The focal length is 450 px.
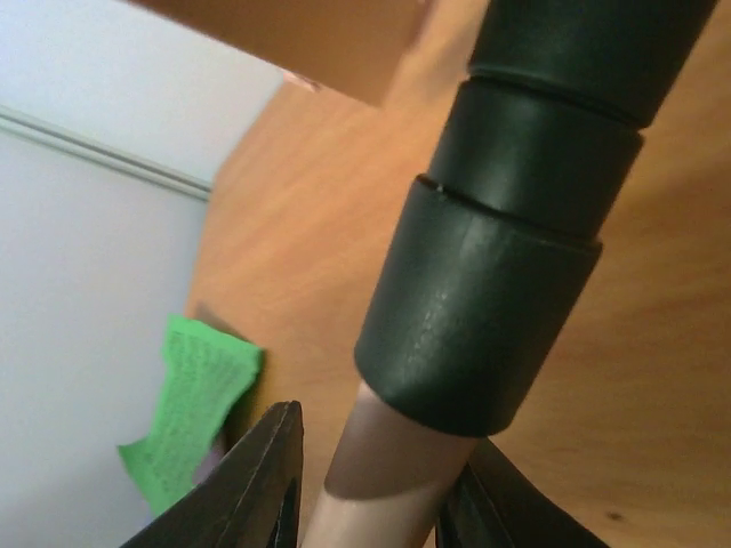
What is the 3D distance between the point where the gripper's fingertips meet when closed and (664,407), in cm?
9.2

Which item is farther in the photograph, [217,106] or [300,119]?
[217,106]

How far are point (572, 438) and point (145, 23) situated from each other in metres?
0.588

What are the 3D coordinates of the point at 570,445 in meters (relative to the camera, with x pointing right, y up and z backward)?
(0.069, -0.058, -0.147)

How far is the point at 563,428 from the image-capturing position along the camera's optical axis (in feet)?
0.494

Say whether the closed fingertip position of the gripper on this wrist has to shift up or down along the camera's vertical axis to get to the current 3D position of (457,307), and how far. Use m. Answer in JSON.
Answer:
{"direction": "up", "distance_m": 0.029}

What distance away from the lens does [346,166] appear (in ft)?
1.137

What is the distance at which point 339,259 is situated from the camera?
12.41 inches

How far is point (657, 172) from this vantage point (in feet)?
0.482

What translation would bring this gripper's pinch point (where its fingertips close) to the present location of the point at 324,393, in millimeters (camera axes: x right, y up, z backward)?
(-24, -44, -190)

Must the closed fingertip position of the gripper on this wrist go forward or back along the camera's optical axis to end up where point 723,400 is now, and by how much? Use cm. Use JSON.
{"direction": "forward", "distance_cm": 2.2}

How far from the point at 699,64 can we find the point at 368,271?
0.607 feet

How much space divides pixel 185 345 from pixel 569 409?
0.498 m

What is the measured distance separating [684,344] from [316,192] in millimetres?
300

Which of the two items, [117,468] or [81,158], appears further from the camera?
[81,158]

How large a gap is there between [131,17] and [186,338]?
0.376 m

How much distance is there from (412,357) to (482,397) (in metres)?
0.010

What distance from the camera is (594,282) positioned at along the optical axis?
0.155m

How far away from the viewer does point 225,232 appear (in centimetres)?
60.4

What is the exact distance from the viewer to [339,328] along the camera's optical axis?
0.290 m

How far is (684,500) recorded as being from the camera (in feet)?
0.388

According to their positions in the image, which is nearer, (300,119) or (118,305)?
(300,119)

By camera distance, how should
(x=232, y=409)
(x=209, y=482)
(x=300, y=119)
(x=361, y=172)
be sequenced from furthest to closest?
(x=300, y=119) > (x=232, y=409) > (x=361, y=172) > (x=209, y=482)

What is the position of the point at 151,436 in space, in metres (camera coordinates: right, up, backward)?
(-0.274, -0.216, -0.577)

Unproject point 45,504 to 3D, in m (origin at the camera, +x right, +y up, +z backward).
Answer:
(-0.414, -0.305, -0.579)

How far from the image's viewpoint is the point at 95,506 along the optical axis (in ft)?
1.991

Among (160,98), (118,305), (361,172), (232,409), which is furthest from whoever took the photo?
(118,305)
